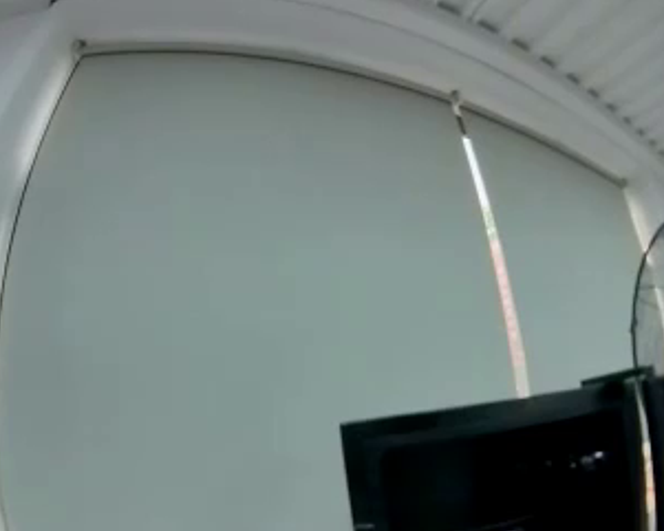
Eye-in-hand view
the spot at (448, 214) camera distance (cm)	137
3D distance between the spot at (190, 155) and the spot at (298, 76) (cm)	64
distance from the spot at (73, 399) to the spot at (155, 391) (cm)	23
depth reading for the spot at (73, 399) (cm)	74
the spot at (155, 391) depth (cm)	81
